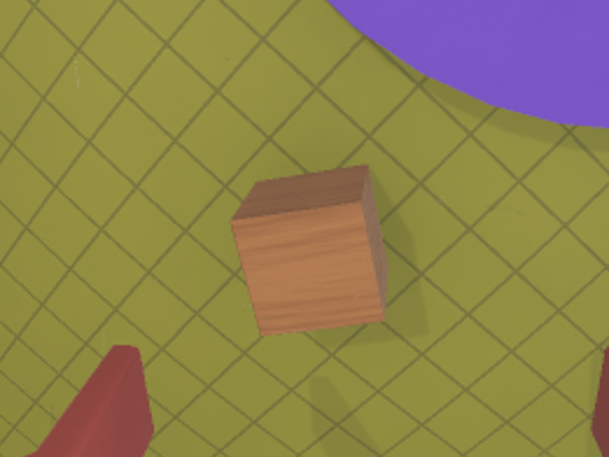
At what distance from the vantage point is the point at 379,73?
160 mm

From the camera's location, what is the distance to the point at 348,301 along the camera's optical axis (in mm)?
151

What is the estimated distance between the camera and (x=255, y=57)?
16.2cm

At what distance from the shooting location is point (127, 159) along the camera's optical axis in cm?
17.7

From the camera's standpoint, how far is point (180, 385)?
7.91 inches

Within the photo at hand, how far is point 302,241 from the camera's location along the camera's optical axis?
147 millimetres

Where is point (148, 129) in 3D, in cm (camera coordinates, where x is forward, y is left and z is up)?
(17.3, 4.0, 2.4)

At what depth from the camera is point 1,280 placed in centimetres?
19.7

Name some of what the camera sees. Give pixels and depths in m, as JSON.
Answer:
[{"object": "block", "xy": [313, 250], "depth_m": 0.148}]

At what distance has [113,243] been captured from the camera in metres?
0.19
